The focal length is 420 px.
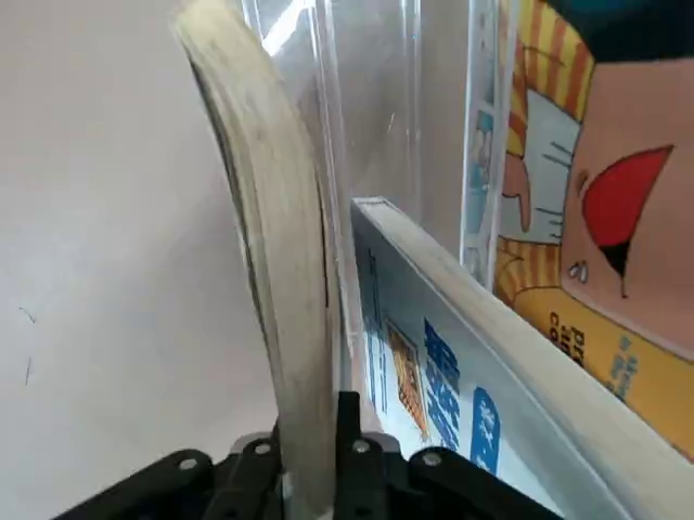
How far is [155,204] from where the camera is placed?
0.346 metres

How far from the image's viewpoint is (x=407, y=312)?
199 mm

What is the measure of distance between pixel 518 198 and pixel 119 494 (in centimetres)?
13.8

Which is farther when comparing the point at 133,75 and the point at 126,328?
the point at 126,328

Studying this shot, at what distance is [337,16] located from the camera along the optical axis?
28.3 cm

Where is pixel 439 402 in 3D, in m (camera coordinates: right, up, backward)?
(0.040, -0.061, -0.182)

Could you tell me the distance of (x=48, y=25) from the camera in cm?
28.2

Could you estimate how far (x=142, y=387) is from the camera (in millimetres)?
443

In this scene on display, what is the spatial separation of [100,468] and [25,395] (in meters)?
0.129

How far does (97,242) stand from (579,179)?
37.5 cm

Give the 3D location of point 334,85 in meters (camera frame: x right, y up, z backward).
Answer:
(-0.010, 0.129, -0.304)

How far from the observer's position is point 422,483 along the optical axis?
3.81 inches

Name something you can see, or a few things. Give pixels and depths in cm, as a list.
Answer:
- colourful cartoon cover [591, 207]: 10.8 cm
- book [273, 282]: 9.7 cm

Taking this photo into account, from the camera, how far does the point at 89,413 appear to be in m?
0.458

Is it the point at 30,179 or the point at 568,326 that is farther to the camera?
the point at 30,179

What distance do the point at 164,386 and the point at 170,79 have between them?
0.307m

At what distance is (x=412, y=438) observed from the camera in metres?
0.238

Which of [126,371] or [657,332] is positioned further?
[126,371]
